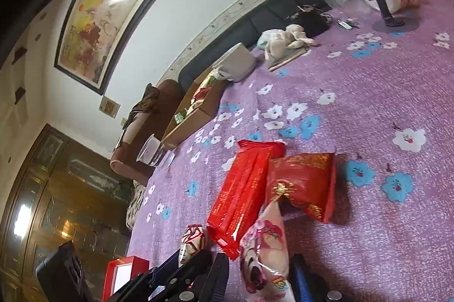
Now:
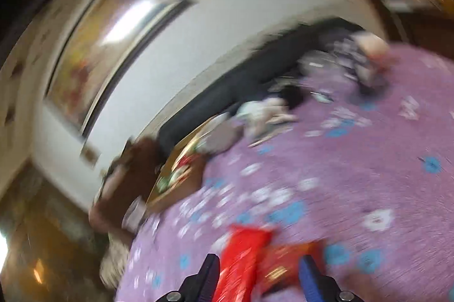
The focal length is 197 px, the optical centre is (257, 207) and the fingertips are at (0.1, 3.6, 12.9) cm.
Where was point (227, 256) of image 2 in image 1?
[232, 175]
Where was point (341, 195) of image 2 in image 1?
[365, 109]
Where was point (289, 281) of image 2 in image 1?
[298, 201]
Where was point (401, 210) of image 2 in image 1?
[437, 133]
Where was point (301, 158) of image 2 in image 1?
[321, 75]
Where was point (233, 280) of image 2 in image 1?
[236, 200]
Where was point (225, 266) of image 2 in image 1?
[229, 185]
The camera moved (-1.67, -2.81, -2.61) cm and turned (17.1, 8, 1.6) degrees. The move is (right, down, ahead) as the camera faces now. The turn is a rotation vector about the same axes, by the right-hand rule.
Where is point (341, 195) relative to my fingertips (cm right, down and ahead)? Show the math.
In image 1: (365, 109)
Lens distortion: too large to triangulate
Depth by eye ≈ 18.8 cm
Right of the camera ≈ 8.6 cm
Down from the camera ≈ -1.3 cm
Offset = (right, down, depth) - fingertips = (8.6, -1.3, 18.8) - (0.1, 3.6, 12.9) = (8.5, -4.9, 5.9) cm
Would closing now pinch that exact spot? no
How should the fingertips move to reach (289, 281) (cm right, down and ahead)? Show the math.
In image 1: (298, 201)
Lens distortion: too large to triangulate
Depth by eye ≈ 15.5 cm
Right of the camera ≈ 2.7 cm
Down from the camera ≈ 6.2 cm
Offset = (right, down, depth) - fingertips = (2.7, 6.2, 15.5) - (0.1, 3.6, 12.9) = (2.6, 2.6, 2.6) cm
Would closing now pinch that exact spot? no
